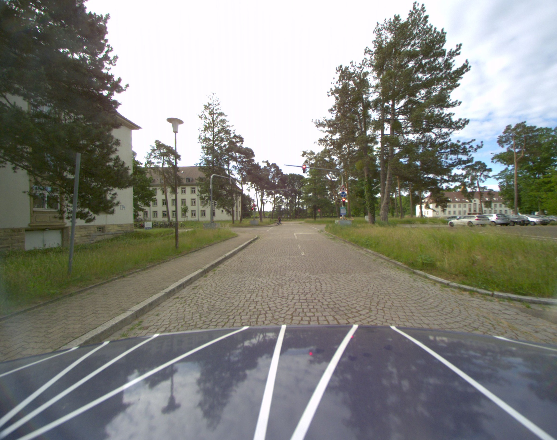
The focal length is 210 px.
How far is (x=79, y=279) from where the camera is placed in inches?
198

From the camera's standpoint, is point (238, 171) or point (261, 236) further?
point (238, 171)

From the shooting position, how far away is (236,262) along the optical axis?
860cm

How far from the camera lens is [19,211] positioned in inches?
560

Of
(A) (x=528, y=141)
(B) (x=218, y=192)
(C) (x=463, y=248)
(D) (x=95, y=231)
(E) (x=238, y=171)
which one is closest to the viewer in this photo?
(C) (x=463, y=248)

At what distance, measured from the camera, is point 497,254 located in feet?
21.1

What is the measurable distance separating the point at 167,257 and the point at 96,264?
2.26 metres

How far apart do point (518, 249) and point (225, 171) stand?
36.2 metres

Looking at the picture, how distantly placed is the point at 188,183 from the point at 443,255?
67.0m

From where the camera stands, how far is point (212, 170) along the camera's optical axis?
37.9 m

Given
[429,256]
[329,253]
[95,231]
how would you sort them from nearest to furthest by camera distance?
[429,256] → [329,253] → [95,231]

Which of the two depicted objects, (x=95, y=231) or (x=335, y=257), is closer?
(x=335, y=257)

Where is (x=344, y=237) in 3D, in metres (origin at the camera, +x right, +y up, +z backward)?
(4.59, -1.22, -14.54)

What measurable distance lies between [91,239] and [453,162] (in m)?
33.3

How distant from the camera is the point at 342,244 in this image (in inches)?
516

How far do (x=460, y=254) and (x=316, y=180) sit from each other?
48985 mm

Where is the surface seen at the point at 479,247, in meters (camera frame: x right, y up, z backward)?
(6.81, -0.92, -7.00)

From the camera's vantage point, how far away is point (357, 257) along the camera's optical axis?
8877 mm

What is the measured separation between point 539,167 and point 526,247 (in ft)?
286

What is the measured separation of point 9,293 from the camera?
381 centimetres

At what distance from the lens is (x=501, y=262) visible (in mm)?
5559

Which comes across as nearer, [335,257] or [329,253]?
[335,257]

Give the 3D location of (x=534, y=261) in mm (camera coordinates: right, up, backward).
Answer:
(6341, -1031, -5070)
